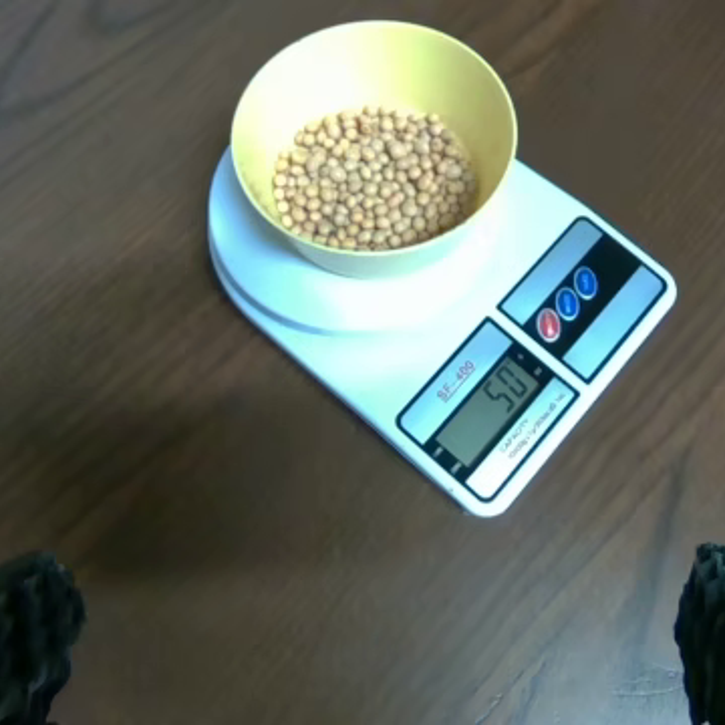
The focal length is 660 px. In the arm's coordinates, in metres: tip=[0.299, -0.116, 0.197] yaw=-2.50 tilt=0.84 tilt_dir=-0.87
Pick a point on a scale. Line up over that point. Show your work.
Scale: at (470, 351)
Going straight down, the gripper lands at: (410, 617)
Error right in the image ≈ 0.029 m
Error up in the image ≈ 0.113 m
Image right, in the arm's axes = (cos(yaw), sin(yaw)) = (cos(-2.50), sin(-2.50)) = (-0.801, -0.598)
Image up, in the arm's axes = (-sin(yaw), cos(yaw)) = (0.598, -0.801)
Move = error right × image right + error up × image up = 0.029 × (-0.801, -0.598) + 0.113 × (0.598, -0.801) = (0.044, -0.108) m
New position = tip + move = (0.299, -0.116) + (0.044, -0.108) = (0.343, -0.224) m
Distance to move = √(0.044² + (-0.108)²) = 0.117 m
Lined up to begin with (within 0.02 m)? 0.117 ≥ 0.02, so no
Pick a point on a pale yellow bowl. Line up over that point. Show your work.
Pale yellow bowl: at (363, 63)
Going straight down, the gripper lands at: (410, 617)
Error right in the image ≈ -0.019 m
Error up in the image ≈ 0.237 m
Image right, in the arm's axes = (cos(yaw), sin(yaw)) = (cos(-2.50), sin(-2.50)) = (-0.801, -0.598)
Image up, in the arm's axes = (-sin(yaw), cos(yaw)) = (0.598, -0.801)
Move = error right × image right + error up × image up = -0.019 × (-0.801, -0.598) + 0.237 × (0.598, -0.801) = (0.157, -0.178) m
New position = tip + move = (0.299, -0.116) + (0.157, -0.178) = (0.456, -0.294) m
Distance to move = √(0.157² + (-0.178)²) = 0.237 m
Lined up to begin with (within 0.02 m)? 0.237 ≥ 0.02, so no
